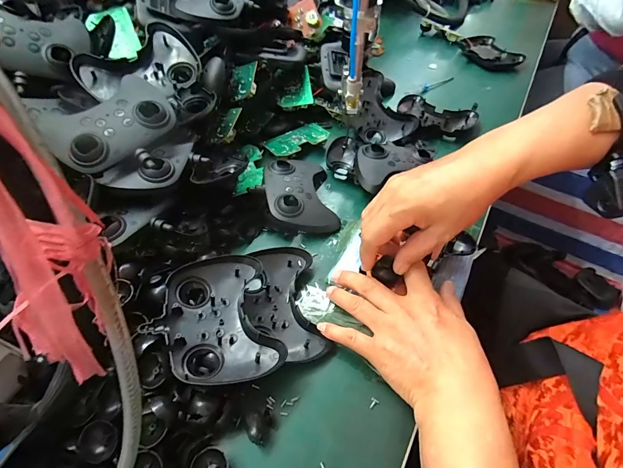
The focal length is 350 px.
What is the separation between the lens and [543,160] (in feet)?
0.84

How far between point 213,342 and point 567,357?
0.940 ft

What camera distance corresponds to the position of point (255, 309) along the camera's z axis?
0.35 m

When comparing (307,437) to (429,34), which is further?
(429,34)

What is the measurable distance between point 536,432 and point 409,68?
0.63m

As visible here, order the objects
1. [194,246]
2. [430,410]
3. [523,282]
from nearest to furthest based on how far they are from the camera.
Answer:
[430,410] < [194,246] < [523,282]

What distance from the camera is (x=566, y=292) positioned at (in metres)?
1.19

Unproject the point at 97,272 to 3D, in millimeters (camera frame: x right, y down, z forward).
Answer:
(-85, 15, 137)

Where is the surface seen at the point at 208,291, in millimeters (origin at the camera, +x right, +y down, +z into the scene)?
(-98, 54, 331)

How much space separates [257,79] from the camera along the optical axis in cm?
49.1

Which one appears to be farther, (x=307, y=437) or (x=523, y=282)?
(x=523, y=282)

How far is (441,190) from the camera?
26.2cm

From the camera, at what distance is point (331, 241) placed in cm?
40.9

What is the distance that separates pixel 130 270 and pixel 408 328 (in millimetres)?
259

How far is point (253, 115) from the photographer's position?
51.8 cm

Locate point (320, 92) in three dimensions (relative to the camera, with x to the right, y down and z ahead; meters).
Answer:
(0.014, -0.227, 0.556)

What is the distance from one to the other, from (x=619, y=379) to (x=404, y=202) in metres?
0.18

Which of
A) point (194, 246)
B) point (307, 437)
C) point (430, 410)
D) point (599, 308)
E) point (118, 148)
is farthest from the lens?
point (599, 308)

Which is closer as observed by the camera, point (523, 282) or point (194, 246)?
point (194, 246)

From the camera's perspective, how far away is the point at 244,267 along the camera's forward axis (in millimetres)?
352

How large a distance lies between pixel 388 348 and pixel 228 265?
0.17m

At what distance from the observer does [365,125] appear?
0.53 meters

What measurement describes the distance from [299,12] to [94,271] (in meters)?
0.59
